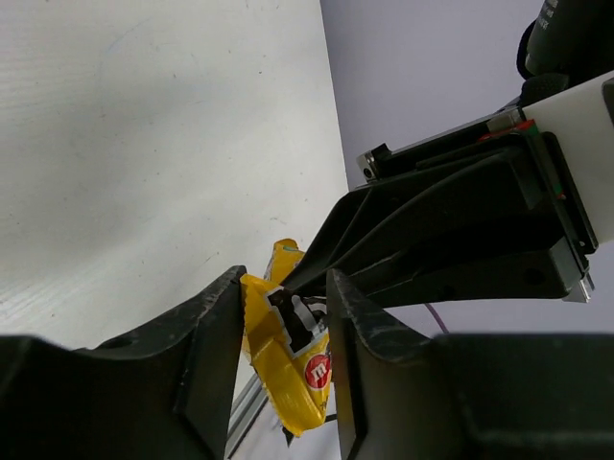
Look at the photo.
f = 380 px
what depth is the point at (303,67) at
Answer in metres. 0.492
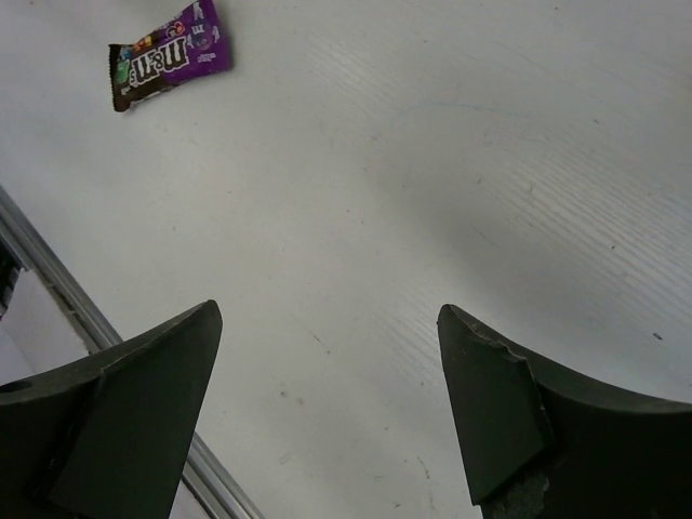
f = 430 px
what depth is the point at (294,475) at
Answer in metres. 0.332
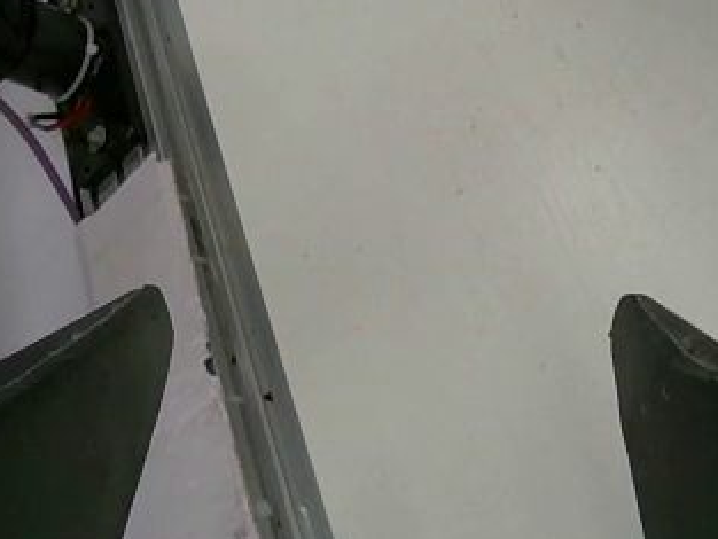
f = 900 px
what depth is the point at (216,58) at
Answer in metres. 0.585
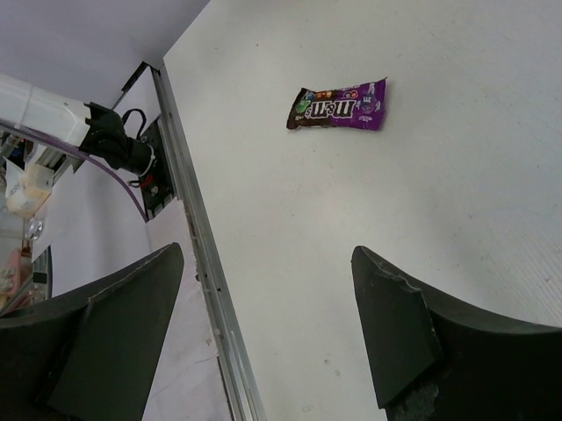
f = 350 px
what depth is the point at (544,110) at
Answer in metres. 0.304
